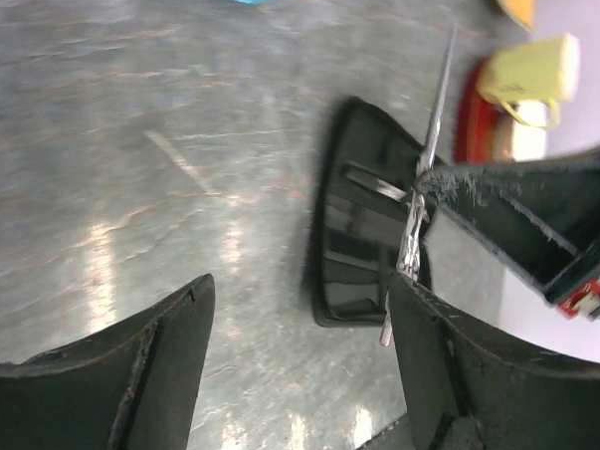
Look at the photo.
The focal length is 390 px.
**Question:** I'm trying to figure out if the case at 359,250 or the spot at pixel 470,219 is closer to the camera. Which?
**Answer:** the spot at pixel 470,219

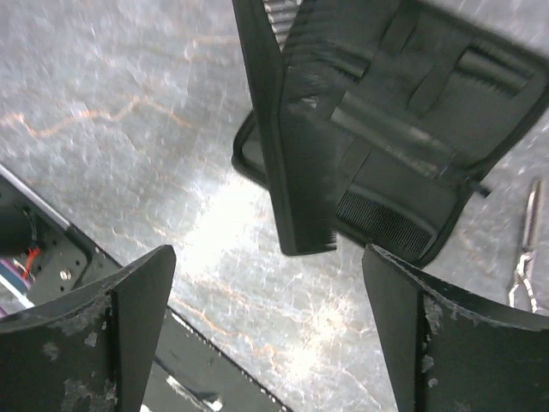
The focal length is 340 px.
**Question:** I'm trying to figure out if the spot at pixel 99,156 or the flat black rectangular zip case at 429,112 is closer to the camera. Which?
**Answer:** the flat black rectangular zip case at 429,112

